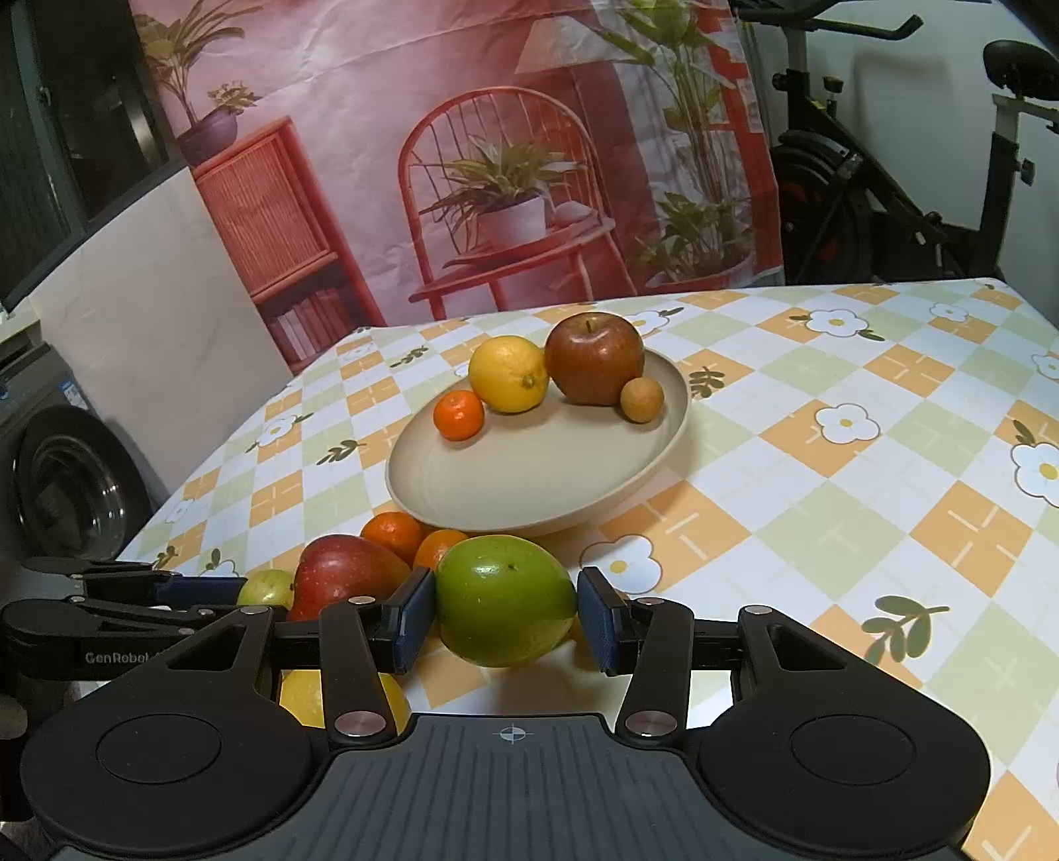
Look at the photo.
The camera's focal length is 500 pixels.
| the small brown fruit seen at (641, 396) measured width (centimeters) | 3 |
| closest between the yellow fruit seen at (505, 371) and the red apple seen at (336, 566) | red apple |
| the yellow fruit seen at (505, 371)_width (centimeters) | 5 |
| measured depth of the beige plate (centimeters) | 30 |
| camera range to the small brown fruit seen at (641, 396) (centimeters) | 29 |
